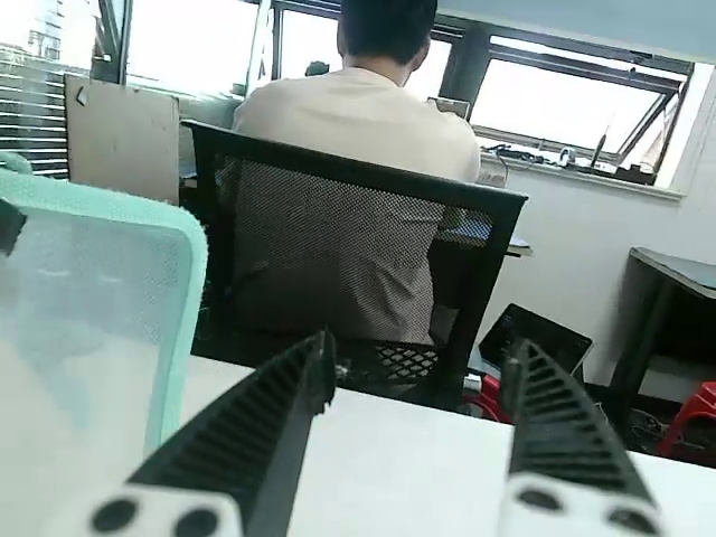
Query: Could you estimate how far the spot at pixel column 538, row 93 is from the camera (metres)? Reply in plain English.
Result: The depth of the spot at pixel column 538, row 93 is 2.062 metres.
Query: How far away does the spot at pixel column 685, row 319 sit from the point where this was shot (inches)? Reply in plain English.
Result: The distance from the camera to the spot at pixel column 685, row 319 is 76.9 inches.
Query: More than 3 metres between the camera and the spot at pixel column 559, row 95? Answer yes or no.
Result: no
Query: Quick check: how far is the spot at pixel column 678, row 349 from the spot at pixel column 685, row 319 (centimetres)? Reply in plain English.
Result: The vector from the spot at pixel column 678, row 349 to the spot at pixel column 685, row 319 has a length of 12.6 centimetres.
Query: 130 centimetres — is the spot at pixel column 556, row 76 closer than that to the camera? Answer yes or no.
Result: no
